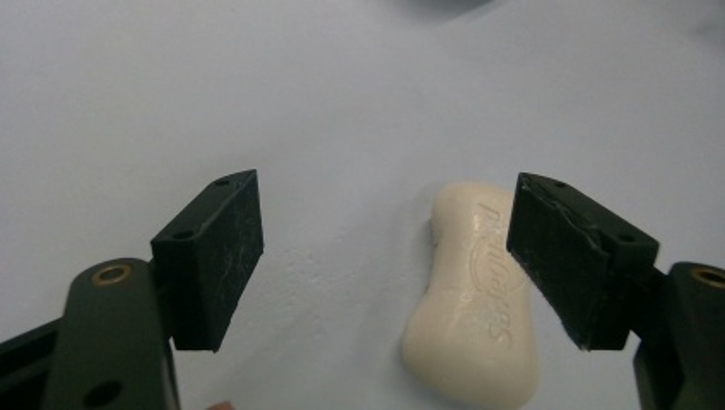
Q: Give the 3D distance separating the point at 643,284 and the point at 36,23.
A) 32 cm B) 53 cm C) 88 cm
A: A) 32 cm
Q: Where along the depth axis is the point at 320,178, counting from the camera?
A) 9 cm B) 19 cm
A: B) 19 cm
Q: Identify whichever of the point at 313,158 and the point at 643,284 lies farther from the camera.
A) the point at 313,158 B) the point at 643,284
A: A) the point at 313,158
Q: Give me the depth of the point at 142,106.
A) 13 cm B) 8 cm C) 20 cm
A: C) 20 cm
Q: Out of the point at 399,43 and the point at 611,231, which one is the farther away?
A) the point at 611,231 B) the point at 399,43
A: B) the point at 399,43
